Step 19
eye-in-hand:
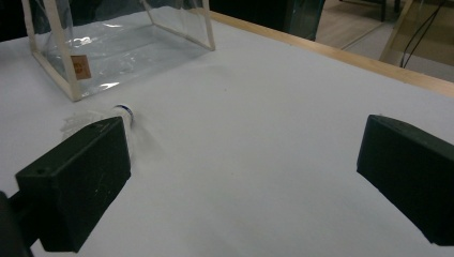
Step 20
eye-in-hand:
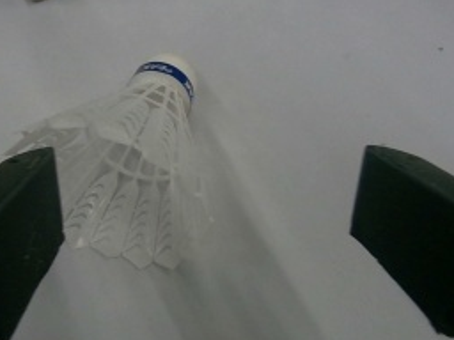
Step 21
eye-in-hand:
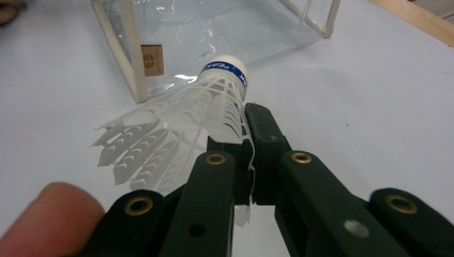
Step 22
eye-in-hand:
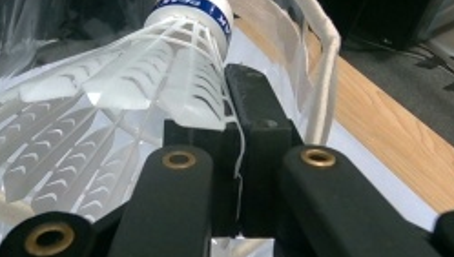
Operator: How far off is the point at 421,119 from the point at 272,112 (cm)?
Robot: 146.6
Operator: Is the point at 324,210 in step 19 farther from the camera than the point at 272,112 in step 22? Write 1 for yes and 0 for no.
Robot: 1
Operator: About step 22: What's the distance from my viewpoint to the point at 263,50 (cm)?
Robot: 49.8
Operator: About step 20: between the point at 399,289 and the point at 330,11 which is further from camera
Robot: point at 330,11
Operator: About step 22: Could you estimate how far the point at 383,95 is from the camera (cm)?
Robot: 49.2
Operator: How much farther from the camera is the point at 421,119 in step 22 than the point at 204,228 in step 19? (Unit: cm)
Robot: 122.2
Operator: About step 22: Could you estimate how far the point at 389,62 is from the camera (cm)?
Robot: 159.1
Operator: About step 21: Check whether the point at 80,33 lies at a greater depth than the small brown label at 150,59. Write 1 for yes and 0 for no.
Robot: 1
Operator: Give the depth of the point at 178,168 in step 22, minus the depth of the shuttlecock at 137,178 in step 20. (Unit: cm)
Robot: -7.3
